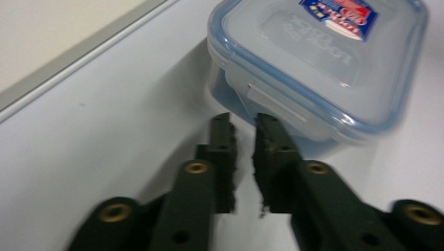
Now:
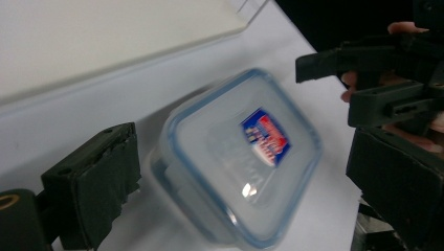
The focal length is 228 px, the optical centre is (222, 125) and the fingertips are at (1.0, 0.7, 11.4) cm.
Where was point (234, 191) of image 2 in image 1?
[316, 75]
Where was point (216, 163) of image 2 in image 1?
[282, 49]
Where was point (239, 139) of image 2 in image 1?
[303, 19]
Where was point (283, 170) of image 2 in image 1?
[376, 43]
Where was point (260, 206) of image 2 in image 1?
[358, 87]
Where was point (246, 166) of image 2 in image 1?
[323, 46]
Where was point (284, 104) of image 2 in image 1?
out of view
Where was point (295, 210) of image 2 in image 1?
[410, 84]
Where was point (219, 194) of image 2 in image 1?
[295, 79]
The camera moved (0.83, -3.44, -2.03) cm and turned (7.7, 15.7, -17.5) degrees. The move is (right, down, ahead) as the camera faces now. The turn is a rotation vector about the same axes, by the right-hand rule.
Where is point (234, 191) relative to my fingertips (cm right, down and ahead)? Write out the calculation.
In image 1: (316, 75)
Lens distortion: small
With the camera's turn undone = (316, 75) rotated by (-7.7, -15.7, 17.5) degrees = (254, 127)
Shift in y = 127 - 191 = -64 px
Pixels from centre = 127 - 125 = 2 px
Depth = (focal length * move down - pixels from centre * move ahead) / shift = (228 * (-3.44) - 2 * (-2.03)) / (-64) = (-784.32 - (-4.06)) / (-64) = -780.26 / (-64) = 12.2 cm
Right of the camera = (x - centre x) * depth / focal length = (234 - 222) * 12.2 / 228 = 0.6 cm
Down from the camera = (y - centre y) * depth / focal length = (191 - 125) * 12.2 / 228 = 3.5 cm
Offset = (right, down, depth) - fingertips = (0.6, 3.5, 12.2) - (1.0, 0.7, 11.4) = (-0.4, 2.8, 0.8) cm
If I closed now, would that point be between the fingertips? no
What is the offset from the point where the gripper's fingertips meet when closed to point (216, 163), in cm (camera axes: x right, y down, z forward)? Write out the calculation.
In image 1: (282, 49)
Lens distortion: small
With the camera's turn undone = (282, 49) rotated by (-7.7, -15.7, 17.5) degrees = (232, 95)
Shift in y = 95 - 163 = -68 px
Pixels from centre = 95 - 125 = -30 px
Depth = (focal length * move down - pixels from centre * move ahead) / shift = (228 * (-3.44) - (-30) * (-2.03)) / (-68) = (-784.32 - 60.9) / (-68) = -845.22 / (-68) = 12.4 cm
Right of the camera = (x - centre x) * depth / focal length = (216 - 222) * 12.4 / 228 = -0.3 cm
Down from the camera = (y - centre y) * depth / focal length = (163 - 125) * 12.4 / 228 = 2.1 cm
Offset = (right, down, depth) - fingertips = (-0.3, 2.1, 12.4) - (1.0, 0.7, 11.4) = (-1.3, 1.4, 1.0) cm
If I closed now, would that point be between the fingertips? maybe
